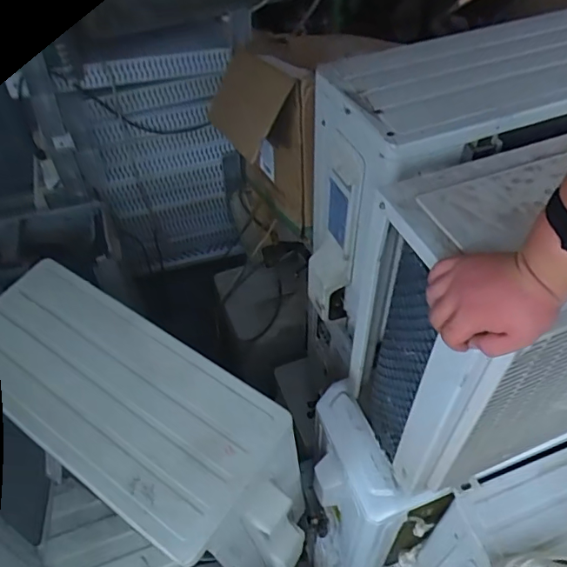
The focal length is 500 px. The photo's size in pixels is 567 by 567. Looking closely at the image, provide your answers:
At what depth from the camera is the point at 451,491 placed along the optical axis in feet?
2.978

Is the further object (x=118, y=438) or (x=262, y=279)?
(x=262, y=279)

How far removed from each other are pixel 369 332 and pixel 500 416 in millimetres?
249

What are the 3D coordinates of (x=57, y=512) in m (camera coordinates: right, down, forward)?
(-0.552, 0.561, 1.235)

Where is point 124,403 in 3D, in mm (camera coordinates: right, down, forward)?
(-279, 210, 886)

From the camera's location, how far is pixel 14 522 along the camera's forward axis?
107.3cm

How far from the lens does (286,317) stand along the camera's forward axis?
164.1cm

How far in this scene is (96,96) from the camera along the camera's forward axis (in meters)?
1.469

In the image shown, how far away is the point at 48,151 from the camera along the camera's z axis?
1521 mm

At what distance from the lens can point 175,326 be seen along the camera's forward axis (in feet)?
5.534

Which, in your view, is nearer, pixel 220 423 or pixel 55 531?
pixel 220 423

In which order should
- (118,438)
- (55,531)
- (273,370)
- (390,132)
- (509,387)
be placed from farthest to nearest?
(273,370)
(55,531)
(118,438)
(390,132)
(509,387)

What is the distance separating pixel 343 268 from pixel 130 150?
95.4 cm

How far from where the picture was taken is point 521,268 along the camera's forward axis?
0.481 metres

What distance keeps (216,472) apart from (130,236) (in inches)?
46.84

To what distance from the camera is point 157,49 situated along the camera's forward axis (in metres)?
1.754

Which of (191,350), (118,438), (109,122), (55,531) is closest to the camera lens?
(118,438)

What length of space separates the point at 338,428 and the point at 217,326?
0.812 metres

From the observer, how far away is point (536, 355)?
57.5 cm

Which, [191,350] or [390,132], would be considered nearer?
[390,132]

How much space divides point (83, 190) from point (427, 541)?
4.486 ft

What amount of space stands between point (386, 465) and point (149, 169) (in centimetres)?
120.4

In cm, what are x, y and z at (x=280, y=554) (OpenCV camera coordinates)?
(-0.6, 55.0, 102.4)
